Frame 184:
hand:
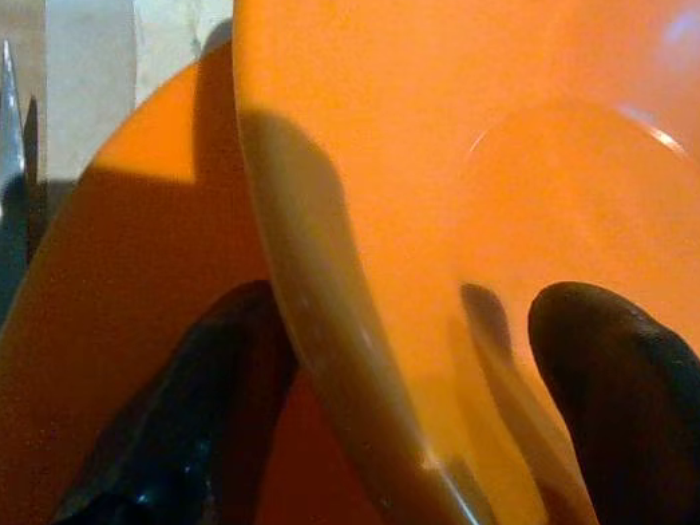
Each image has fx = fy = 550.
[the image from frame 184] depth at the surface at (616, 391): 75 mm
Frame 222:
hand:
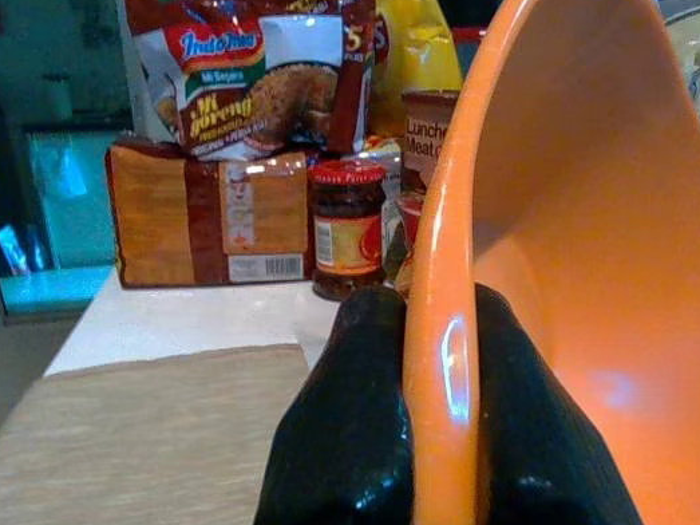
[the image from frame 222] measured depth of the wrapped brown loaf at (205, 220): 452 mm
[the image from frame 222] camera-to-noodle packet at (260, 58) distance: 418 mm
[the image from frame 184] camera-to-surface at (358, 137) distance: 88 mm
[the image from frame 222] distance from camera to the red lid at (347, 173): 420 mm
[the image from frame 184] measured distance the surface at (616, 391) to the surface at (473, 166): 67 mm
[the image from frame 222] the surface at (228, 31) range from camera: 414 mm
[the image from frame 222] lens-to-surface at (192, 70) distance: 421 mm
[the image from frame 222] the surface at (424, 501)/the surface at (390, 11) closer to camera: The surface at (424, 501)
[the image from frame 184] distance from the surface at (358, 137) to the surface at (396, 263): 22 mm
